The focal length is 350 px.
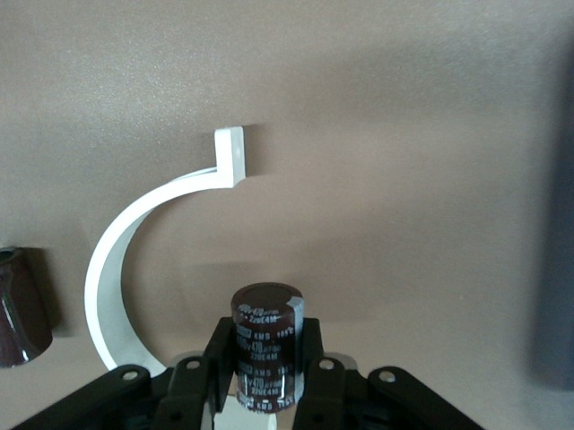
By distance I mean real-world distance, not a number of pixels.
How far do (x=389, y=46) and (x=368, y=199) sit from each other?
71mm

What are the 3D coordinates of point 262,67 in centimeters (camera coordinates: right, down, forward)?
(-1.3, -6.9, 15.8)

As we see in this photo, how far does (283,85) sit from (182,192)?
0.067 m

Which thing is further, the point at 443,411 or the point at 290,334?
the point at 290,334

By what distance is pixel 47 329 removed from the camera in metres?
0.206

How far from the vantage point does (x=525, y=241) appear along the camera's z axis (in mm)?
180

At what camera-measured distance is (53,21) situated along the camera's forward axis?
0.510ft

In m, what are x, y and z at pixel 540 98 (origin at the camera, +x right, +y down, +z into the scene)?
(0.113, -0.054, 0.156)

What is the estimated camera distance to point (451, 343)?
20.4 cm

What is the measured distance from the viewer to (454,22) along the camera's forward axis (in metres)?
0.147

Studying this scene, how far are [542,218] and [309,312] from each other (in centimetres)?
13.1

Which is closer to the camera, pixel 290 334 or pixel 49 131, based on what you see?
pixel 290 334

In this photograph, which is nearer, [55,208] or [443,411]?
[443,411]

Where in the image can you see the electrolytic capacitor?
(265, 344)

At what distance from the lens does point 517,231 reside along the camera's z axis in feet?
0.585

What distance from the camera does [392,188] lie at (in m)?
0.174

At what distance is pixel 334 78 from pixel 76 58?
0.395ft

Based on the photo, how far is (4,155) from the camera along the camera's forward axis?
17.8 centimetres
